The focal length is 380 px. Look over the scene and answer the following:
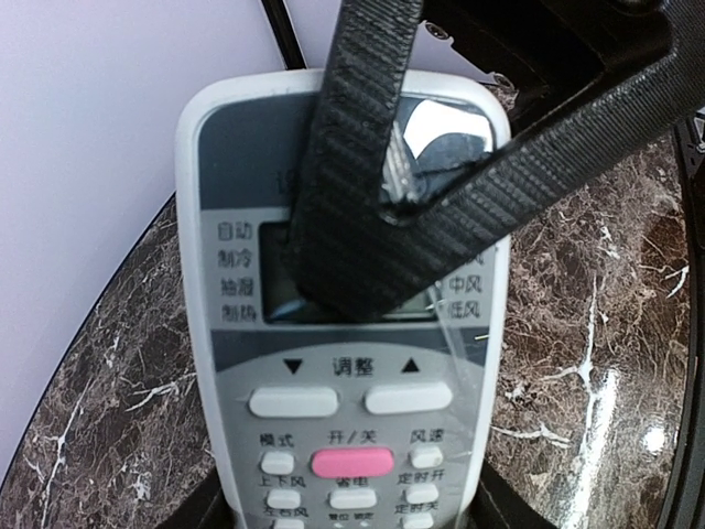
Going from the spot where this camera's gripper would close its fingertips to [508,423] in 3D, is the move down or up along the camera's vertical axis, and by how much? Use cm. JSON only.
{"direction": "down", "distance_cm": 7.7}

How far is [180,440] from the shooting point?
13.15 inches

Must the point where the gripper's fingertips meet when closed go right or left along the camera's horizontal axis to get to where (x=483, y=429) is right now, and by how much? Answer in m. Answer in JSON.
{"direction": "right", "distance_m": 0.023}

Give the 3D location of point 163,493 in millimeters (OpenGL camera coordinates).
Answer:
(-181, -229, -304)

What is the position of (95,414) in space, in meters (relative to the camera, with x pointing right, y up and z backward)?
(-0.305, -0.183, -0.370)

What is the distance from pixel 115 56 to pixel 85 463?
541 mm

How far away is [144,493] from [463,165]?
422mm

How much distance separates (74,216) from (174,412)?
312 millimetres

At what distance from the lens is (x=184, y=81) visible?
1.756ft

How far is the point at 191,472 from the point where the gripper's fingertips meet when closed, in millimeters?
306

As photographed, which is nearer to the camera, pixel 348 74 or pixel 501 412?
pixel 348 74

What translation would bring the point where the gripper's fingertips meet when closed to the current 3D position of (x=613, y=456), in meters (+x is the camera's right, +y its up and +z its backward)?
(0.223, -0.105, -0.139)

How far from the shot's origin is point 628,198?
357 mm

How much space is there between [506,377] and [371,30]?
1.037 ft

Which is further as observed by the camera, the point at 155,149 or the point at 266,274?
the point at 155,149

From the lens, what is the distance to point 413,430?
6.1 centimetres

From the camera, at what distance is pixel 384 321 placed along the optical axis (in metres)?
0.056

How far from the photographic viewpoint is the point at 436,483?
6.4cm

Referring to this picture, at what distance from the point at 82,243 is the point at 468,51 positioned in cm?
55.8

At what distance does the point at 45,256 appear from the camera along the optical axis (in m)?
0.408

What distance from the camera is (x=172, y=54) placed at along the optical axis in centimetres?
49.6

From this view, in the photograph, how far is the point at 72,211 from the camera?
1.414ft

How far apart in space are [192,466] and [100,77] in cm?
50.6

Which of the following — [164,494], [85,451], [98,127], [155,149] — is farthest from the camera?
[155,149]

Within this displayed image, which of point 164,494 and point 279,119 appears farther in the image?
point 164,494

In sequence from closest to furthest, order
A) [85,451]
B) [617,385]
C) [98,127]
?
[617,385] < [85,451] < [98,127]

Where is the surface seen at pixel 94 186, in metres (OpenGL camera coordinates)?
(-0.356, 0.113, -0.452)
